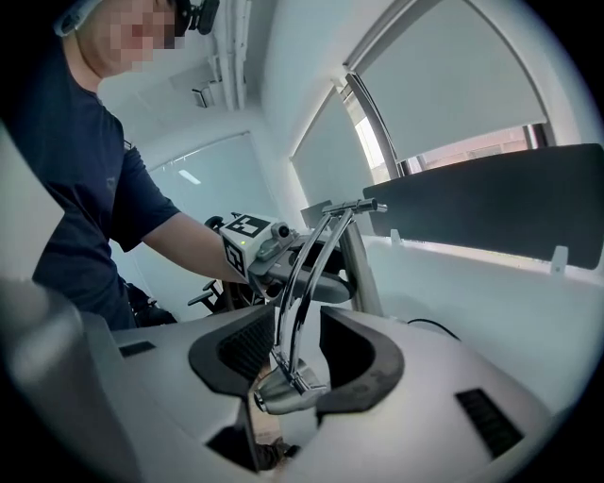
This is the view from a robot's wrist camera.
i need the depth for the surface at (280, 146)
Approx. 1.71m

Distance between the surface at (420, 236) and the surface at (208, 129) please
Approx. 2.72m

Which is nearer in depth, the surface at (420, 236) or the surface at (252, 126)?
The surface at (420, 236)

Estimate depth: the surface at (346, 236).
Approx. 0.13m

